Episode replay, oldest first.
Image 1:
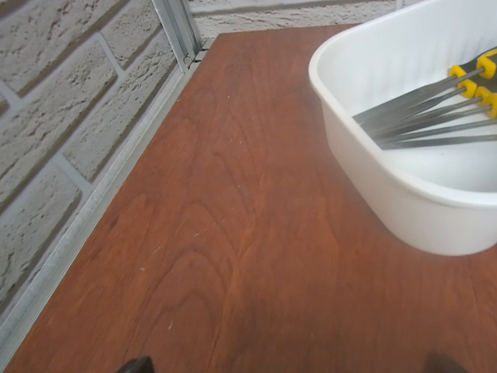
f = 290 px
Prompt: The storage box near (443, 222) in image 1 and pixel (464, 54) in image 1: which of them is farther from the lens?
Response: Pixel (464, 54) in image 1.

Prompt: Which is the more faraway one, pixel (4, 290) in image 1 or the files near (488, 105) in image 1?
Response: I'd go with pixel (4, 290) in image 1.

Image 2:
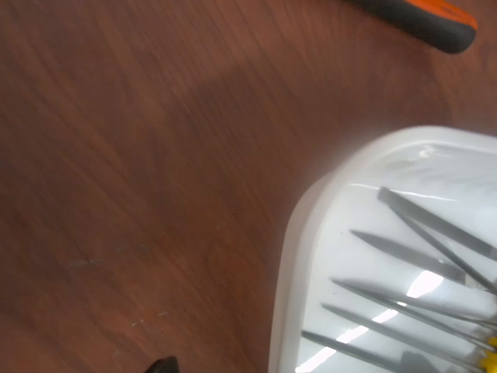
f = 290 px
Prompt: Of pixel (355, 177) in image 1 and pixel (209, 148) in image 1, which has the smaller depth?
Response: It looks like pixel (355, 177) in image 1 is nearer.

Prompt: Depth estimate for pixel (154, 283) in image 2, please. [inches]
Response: Estimated at 5.9 in.

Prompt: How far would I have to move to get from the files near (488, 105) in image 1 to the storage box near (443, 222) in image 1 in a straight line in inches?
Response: Around 5.8 in, point to point.

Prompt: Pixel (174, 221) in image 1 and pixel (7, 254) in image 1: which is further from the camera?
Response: Looks like pixel (7, 254) in image 1.

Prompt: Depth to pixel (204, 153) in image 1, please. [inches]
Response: The depth is 10.8 in.

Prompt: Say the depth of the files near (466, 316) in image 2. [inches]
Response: The files near (466, 316) in image 2 sits about 6.2 in away.

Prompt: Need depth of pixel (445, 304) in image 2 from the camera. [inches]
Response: 6.2 in, roughly.

